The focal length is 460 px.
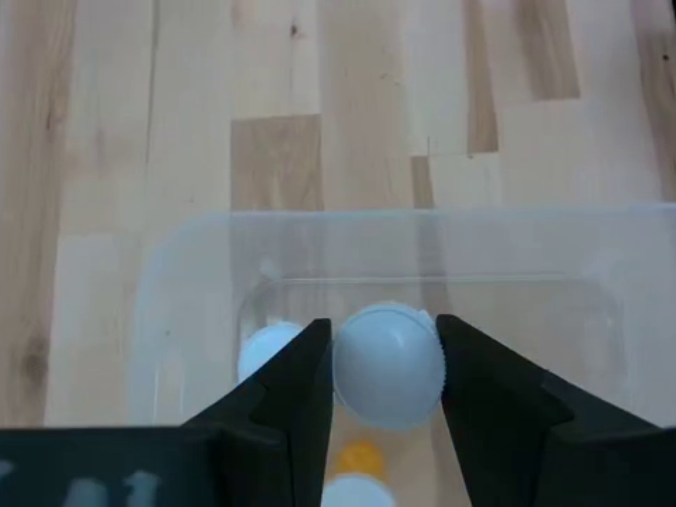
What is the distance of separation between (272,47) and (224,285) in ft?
0.422

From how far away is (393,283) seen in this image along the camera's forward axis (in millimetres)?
215

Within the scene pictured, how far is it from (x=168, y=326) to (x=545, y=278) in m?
0.180

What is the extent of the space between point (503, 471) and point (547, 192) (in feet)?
0.592

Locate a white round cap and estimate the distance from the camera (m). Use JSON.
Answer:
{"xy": [387, 368], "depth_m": 0.097}

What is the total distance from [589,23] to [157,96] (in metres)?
0.230

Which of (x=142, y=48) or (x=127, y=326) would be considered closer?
(x=127, y=326)

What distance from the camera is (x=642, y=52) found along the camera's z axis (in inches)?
9.12

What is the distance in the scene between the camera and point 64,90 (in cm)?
24.5

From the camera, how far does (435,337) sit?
10.0 cm

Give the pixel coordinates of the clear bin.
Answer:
(451, 218)

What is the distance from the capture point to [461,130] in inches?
9.00

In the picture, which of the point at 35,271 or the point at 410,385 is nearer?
the point at 410,385

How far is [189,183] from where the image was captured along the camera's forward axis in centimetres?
23.1

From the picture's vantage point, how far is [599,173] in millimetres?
220

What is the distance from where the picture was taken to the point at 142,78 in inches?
9.58

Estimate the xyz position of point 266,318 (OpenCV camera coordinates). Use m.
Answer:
(-0.033, 0.031, 0.215)

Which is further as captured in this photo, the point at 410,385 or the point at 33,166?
the point at 33,166

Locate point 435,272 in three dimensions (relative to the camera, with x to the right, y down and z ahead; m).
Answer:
(0.046, 0.009, 0.215)
